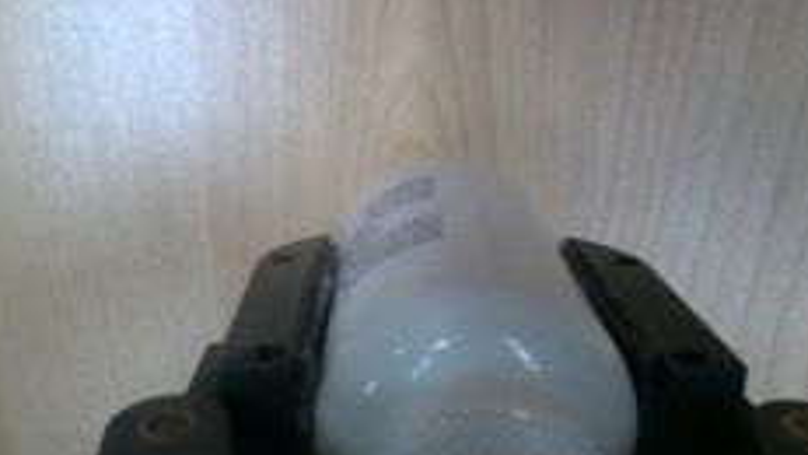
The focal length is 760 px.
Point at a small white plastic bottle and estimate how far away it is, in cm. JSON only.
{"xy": [477, 418], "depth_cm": 6.8}
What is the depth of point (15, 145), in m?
0.169
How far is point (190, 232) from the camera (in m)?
0.177
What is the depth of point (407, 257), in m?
0.085
